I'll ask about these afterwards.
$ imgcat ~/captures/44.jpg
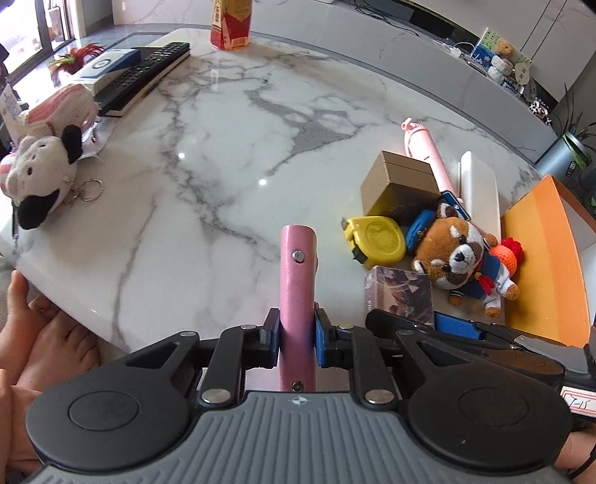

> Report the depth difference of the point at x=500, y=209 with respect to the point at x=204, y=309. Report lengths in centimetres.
13.9 cm.
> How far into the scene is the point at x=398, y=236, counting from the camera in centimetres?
24.1 cm.
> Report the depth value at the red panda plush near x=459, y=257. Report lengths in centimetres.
20.6 cm.
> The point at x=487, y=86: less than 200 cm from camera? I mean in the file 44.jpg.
Yes.
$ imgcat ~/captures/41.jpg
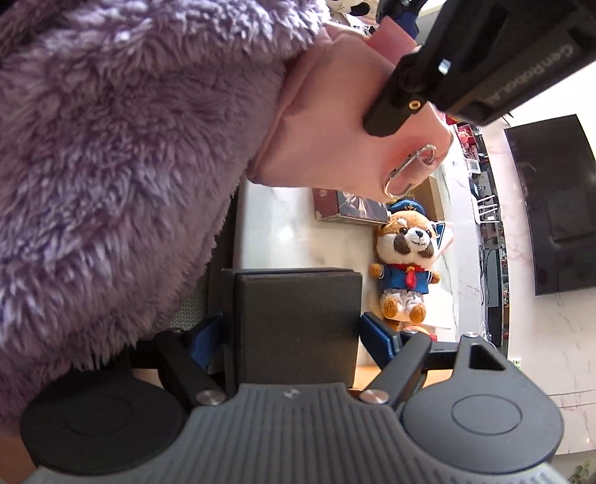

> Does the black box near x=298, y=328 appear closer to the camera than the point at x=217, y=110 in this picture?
No.
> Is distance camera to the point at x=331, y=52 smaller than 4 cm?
No.
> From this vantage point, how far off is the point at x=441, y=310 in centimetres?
36.3 cm.
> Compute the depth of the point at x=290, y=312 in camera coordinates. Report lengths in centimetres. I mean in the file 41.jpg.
11.3 cm.
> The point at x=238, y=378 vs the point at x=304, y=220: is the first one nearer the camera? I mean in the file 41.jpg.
Yes.
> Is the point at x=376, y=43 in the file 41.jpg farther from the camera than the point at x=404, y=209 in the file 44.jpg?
No.
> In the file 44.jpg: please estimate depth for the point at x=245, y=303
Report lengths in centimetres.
20.8 cm.
